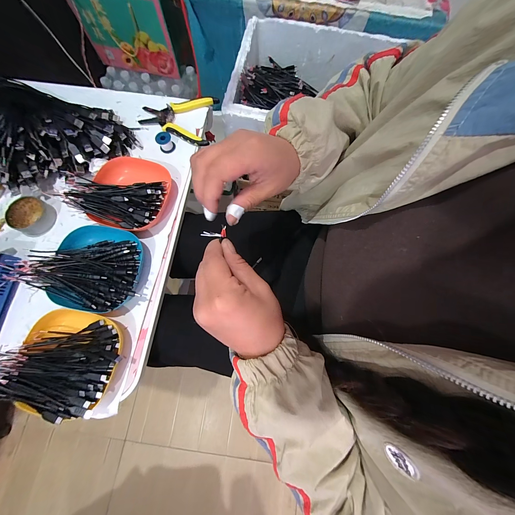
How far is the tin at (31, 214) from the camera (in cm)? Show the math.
Edges: (4, 216), (57, 216)
Actual size across the line of sight ~ 9.4 cm
Size in the image = 57 - 4 = 53 px
Focal length ~ 220 px
Depth = focal length * actual size / size in the image = 220 * 9.4 / 53 = 39.0 cm
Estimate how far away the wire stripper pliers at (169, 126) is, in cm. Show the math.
Edges: (143, 107), (212, 106)
Actual size across the line of sight ~ 14.6 cm
Size in the image = sqrt((212 - 143)**2 + (107 - 106)**2) = 69 px
Depth = focal length * actual size / size in the image = 220 * 14.6 / 69 = 46.6 cm
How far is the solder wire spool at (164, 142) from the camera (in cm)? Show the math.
Edges: (160, 131), (170, 153)
Actual size across the line of sight ~ 4.6 cm
Size in the image = sqrt((170 - 160)**2 + (153 - 131)**2) = 24 px
Depth = focal length * actual size / size in the image = 220 * 4.6 / 24 = 42.2 cm
